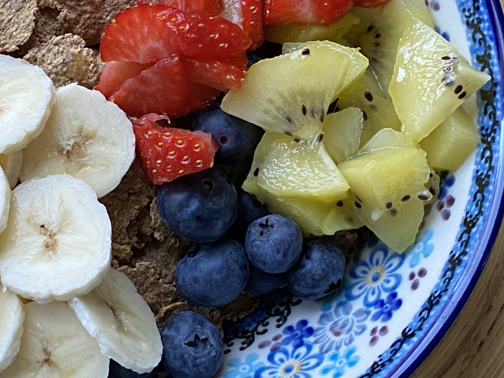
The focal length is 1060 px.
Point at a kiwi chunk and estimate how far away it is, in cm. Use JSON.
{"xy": [296, 88], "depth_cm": 26.7}
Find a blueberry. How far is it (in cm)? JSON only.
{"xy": [191, 347], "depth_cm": 26.4}
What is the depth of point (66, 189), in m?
0.27
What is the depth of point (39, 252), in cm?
26.3
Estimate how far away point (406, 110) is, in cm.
26.4
